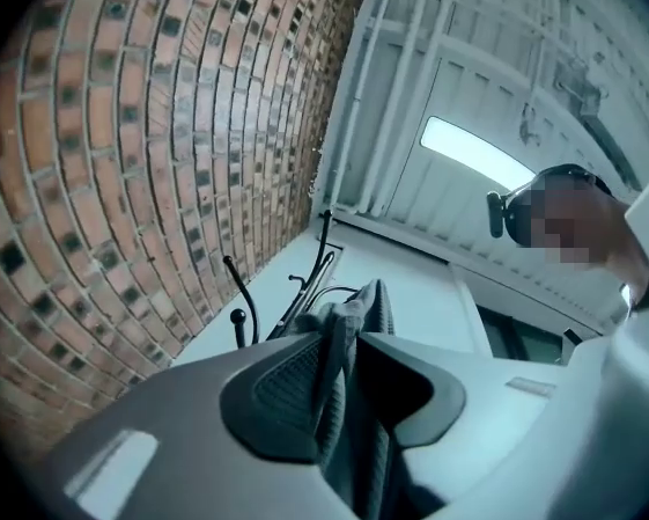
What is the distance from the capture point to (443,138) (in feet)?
2.46

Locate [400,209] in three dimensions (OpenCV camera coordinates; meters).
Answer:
(0.709, -0.475, 1.490)

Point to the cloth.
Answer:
(339, 402)

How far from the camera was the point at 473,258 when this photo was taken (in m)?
1.33

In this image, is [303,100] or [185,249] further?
[303,100]

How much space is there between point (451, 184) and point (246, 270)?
1.67 meters

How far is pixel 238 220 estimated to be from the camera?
0.63 m

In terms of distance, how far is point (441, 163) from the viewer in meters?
1.15

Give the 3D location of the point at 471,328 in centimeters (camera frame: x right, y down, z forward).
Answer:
(89.5, 43.8, 83.4)

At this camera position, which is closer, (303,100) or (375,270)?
(303,100)

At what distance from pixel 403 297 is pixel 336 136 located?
118.3 cm

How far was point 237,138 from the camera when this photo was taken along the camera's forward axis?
1.460 ft

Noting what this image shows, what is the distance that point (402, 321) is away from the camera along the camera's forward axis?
0.85 meters

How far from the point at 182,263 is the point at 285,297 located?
1.623ft

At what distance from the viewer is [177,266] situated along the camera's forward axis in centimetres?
43.7

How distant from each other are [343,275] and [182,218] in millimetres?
848

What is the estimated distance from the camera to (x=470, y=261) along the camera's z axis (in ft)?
4.25

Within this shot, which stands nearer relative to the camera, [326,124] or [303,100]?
[303,100]
